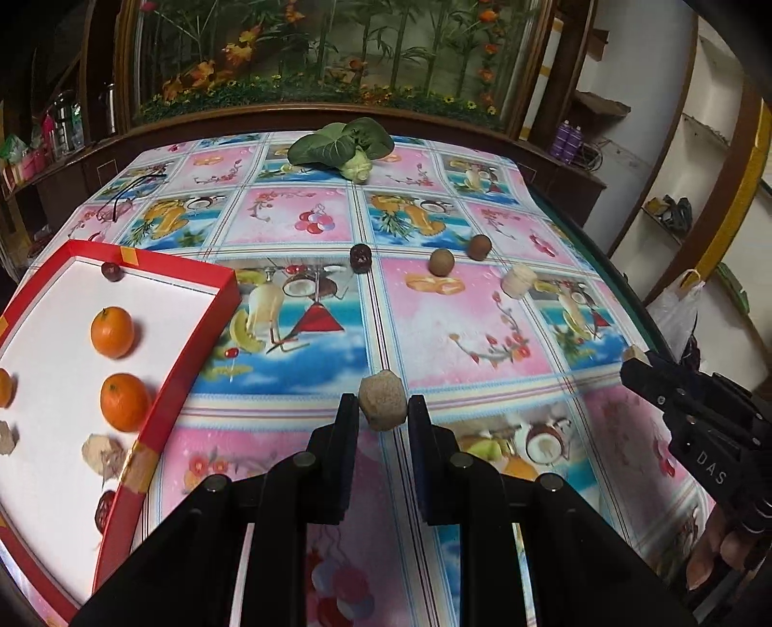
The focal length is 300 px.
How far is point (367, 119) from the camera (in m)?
0.326
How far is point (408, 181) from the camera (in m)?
0.394
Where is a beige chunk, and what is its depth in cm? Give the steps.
Location: (381, 392)
Edge pixels: (373, 375), (395, 427)
Span in the image = sqrt((395 - 373)^2 + (427 - 375)^2) = 56 px
Physical span: about 2.4 cm
Distance from the camera = focal length * physical span / span in the image = 300 * 2.4 / 56 = 12.9 cm
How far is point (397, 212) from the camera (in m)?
0.319
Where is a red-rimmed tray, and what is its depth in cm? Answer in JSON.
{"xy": [181, 301], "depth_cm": 18.4}
